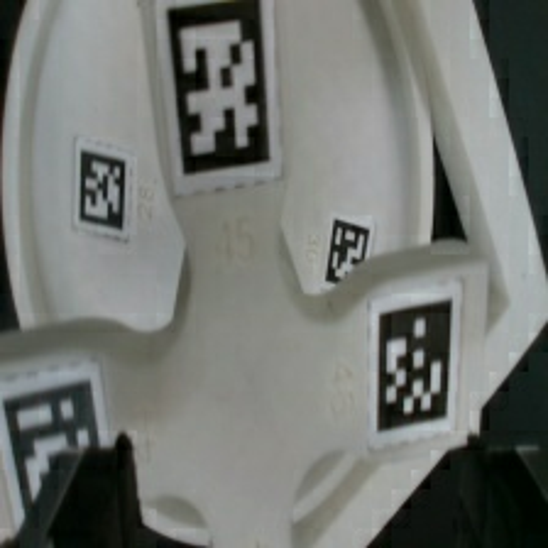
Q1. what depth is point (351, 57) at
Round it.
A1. 0.19 meters

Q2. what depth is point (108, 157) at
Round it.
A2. 0.19 meters

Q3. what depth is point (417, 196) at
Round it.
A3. 0.20 meters

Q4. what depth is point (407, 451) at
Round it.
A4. 0.11 meters

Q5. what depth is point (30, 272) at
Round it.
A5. 0.18 meters

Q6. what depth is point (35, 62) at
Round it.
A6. 0.17 meters

